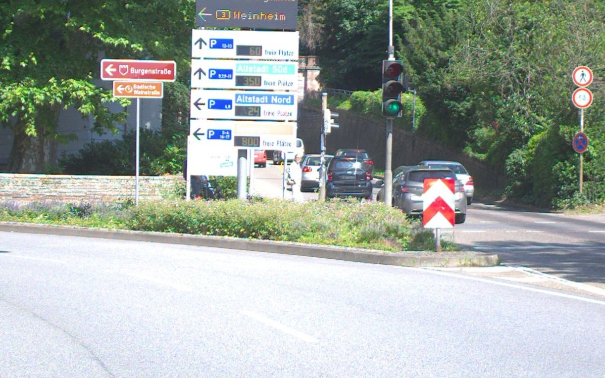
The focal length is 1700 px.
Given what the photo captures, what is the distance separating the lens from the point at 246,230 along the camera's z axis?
30705 millimetres

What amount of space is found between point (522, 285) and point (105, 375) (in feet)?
34.1

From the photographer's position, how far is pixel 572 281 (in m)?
22.4

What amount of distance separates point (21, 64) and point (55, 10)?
2.04 metres

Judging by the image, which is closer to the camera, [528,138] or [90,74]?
[90,74]

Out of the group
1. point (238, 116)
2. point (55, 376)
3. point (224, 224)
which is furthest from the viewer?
point (238, 116)

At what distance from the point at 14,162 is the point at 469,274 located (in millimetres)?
37443

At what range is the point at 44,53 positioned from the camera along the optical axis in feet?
171

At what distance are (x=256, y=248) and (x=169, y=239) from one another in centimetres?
280

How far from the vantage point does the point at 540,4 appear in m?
56.8

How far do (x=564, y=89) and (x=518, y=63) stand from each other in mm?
7641

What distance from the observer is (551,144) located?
172ft

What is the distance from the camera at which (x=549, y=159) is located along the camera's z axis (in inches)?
2137

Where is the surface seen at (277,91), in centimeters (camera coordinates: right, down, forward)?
(-50, -191, 3354)

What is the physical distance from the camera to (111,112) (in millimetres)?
53674

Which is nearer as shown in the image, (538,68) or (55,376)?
(55,376)

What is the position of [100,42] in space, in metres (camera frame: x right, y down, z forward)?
(-6.47, -4.67, 54.15)

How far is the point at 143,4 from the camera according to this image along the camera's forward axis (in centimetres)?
5147

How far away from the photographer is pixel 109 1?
54329 millimetres

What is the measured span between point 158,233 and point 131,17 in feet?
68.5

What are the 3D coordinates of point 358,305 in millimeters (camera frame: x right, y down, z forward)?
(597, 1238, 18167)

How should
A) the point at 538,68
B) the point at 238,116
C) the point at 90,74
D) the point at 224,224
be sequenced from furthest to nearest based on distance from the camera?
the point at 538,68 > the point at 90,74 > the point at 238,116 > the point at 224,224
